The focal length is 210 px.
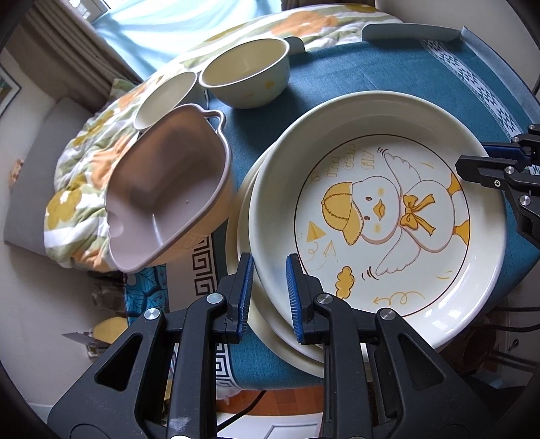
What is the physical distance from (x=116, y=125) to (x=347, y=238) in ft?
3.420

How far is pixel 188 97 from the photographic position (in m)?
0.210

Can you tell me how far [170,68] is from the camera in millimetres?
765

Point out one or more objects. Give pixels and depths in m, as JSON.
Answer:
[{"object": "pink square bowl", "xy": [169, 196], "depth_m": 0.223}, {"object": "yellow duck drawing", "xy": [378, 216], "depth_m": 0.128}]

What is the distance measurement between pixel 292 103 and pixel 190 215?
0.172 m

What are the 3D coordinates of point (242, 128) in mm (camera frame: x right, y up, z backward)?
(-34, 92, -231)

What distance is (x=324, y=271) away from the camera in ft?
0.417

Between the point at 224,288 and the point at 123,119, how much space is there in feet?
3.366

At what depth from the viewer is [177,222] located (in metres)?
0.206

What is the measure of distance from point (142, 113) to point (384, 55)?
37.7 centimetres

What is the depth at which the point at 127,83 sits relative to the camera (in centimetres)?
101.7

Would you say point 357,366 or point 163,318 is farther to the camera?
point 163,318

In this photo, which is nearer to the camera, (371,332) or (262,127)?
(371,332)

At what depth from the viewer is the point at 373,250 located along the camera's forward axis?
0.402 feet

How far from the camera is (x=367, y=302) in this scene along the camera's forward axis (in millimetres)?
112

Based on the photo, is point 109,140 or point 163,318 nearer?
point 163,318

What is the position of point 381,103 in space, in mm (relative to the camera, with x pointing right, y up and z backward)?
(81, 76, -124)

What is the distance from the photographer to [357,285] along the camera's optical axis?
118 mm
